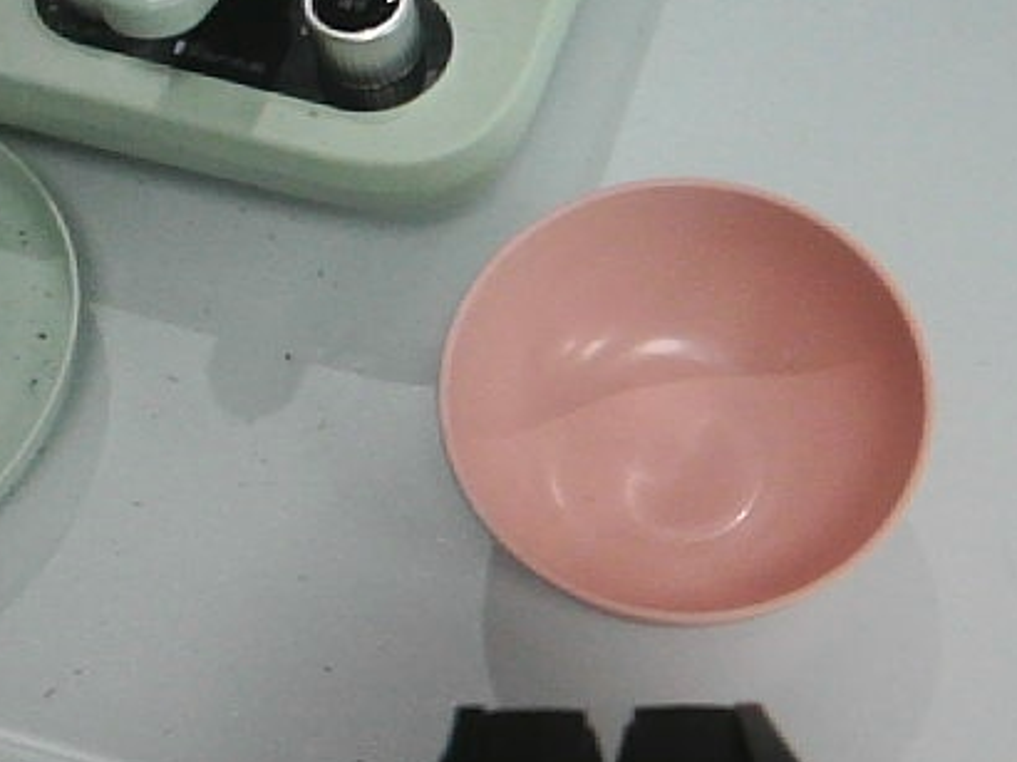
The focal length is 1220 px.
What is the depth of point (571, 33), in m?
0.46
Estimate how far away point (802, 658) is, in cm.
36.8
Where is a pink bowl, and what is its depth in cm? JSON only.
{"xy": [685, 381], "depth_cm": 38.9}
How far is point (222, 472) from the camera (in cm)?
38.9
